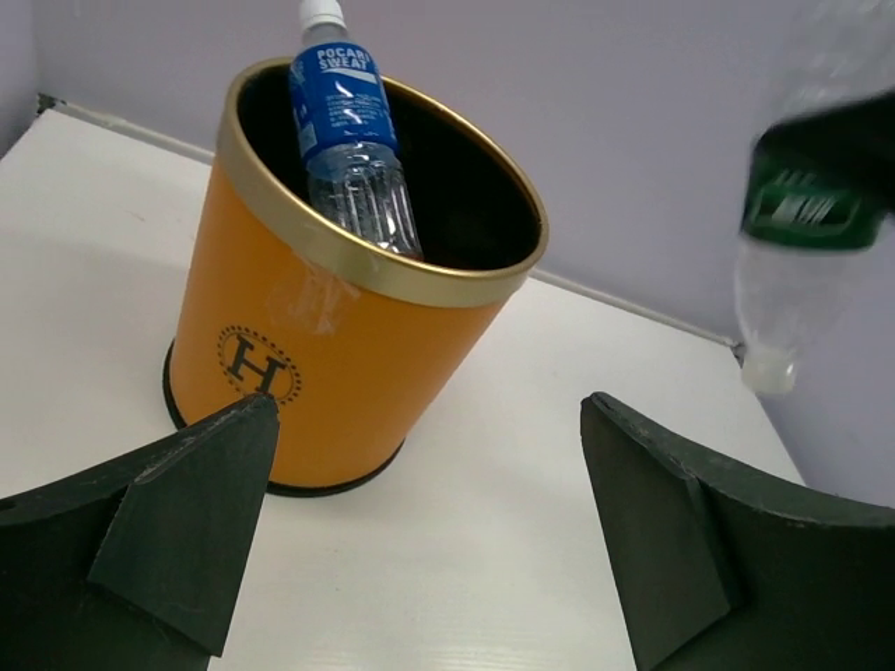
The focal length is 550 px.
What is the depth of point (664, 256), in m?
0.896
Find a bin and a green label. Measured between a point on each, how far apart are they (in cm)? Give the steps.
Bin: at (299, 313), depth: about 31.4 cm
Green label: at (797, 208), depth: about 29.6 cm
Gap across the image: about 28.2 cm
Depth gap = 31.4 - 29.6 = 1.8 cm
Total distance = sqrt(gap across the image^2 + depth gap^2) = sqrt(28.2^2 + 1.8^2) = 28.3 cm
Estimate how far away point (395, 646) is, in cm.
41.3
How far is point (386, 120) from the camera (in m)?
0.357
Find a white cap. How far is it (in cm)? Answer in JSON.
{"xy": [769, 369], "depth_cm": 34.0}
